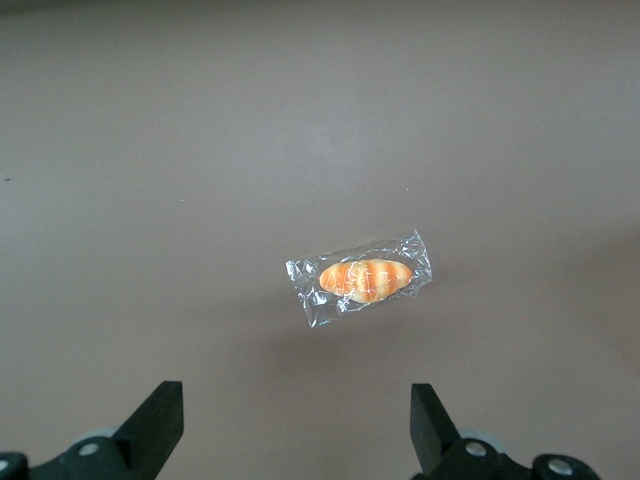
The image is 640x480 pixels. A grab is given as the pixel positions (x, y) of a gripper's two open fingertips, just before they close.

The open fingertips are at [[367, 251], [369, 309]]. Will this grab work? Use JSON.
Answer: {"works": true}

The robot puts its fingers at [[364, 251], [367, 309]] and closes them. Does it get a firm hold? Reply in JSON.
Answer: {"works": true}

